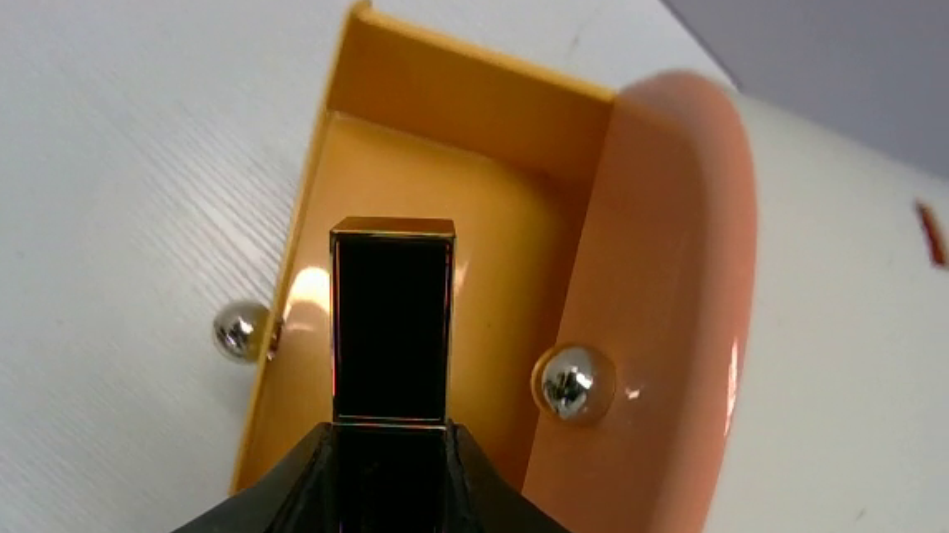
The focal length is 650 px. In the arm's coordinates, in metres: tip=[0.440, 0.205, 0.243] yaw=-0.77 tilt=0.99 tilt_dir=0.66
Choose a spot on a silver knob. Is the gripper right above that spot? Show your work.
Silver knob: pixel (572, 373)
Where the gripper would land: (392, 437)
Offset right in the picture ≈ 0.050 m
Offset up in the picture ≈ 0.016 m
Picture right, in the arm's axes = (cos(yaw), sin(yaw)) = (cos(-0.77), sin(-0.77)) = (0.718, -0.696)
Picture up, in the arm's axes = (-sin(yaw), cos(yaw)) = (0.696, 0.718)
Move = offset right * picture right + offset up * picture up = 0.050 * (0.718, -0.696) + 0.016 * (0.696, 0.718) = (0.047, -0.023) m
New position = tip + move = (0.440, 0.205) + (0.047, -0.023) = (0.487, 0.182) m
Length of the move = sqrt(0.047^2 + (-0.023)^2) = 0.052 m
Lined up (within 0.02 m)? 0.052 >= 0.02, so no
